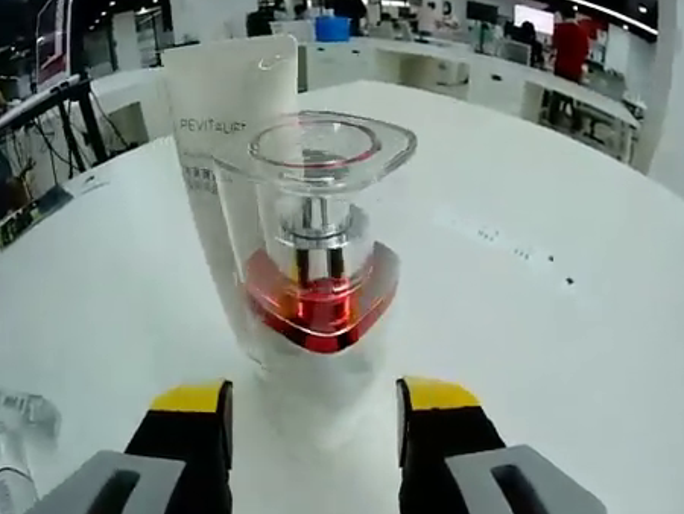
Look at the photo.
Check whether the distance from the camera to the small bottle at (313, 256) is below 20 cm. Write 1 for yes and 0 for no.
1
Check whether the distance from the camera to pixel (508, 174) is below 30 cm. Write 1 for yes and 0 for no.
0
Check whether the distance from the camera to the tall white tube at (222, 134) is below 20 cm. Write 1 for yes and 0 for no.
1
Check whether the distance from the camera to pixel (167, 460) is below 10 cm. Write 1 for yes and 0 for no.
1
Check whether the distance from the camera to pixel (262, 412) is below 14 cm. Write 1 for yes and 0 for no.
0
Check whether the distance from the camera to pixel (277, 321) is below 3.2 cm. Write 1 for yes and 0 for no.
0
